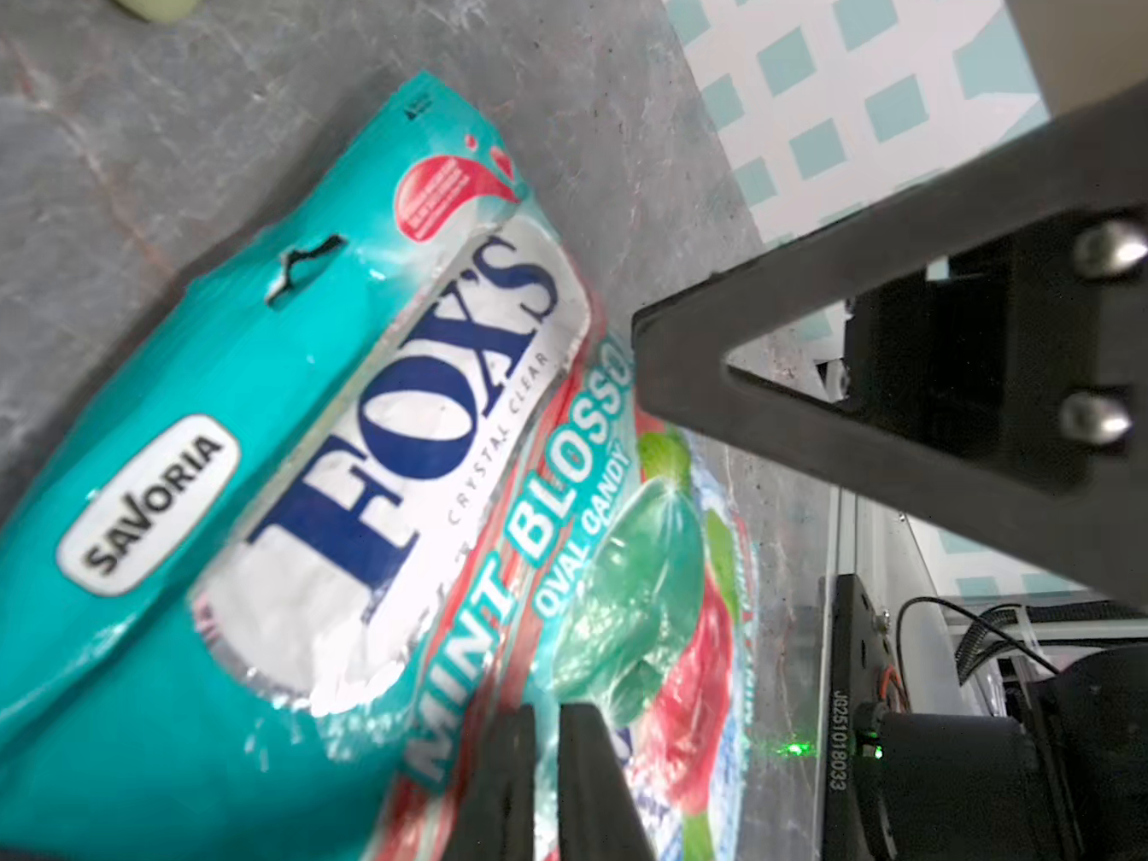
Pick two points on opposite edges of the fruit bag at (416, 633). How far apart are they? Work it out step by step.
Real size ≈ 13.1 cm
Edge pixels: (87, 408), (733, 850)
Size in the image = sqrt((733 - 87)^2 + (850 - 408)^2) = 783 px
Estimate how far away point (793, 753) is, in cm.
22.7
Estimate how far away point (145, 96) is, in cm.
9.4
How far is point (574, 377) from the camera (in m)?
0.111
